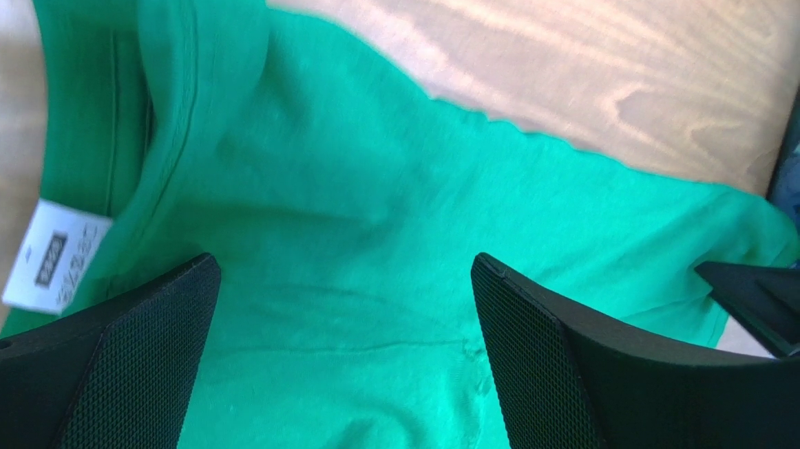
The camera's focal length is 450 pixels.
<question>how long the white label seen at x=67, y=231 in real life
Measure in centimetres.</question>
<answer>3.2</answer>
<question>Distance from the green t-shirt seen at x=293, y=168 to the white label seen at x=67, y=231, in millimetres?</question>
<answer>71</answer>
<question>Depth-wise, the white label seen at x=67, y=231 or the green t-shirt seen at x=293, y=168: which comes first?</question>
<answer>white label</answer>
